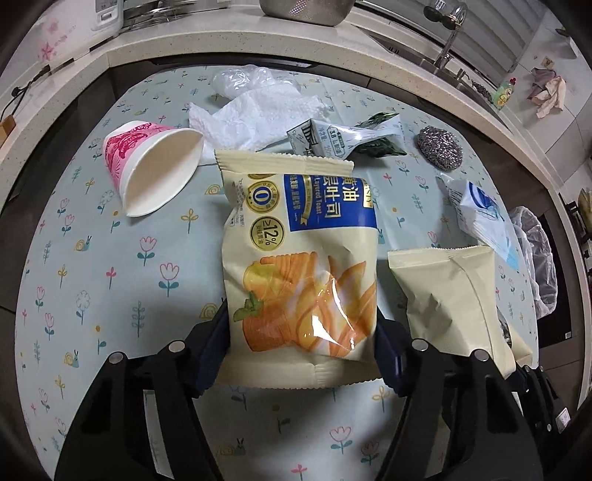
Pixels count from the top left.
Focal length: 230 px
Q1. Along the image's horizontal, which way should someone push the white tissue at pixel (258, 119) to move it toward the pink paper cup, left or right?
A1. left

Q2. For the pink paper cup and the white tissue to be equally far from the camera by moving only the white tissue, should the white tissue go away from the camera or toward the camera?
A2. toward the camera

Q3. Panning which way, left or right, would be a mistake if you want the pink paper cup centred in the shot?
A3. right

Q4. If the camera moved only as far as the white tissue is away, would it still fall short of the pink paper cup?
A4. no

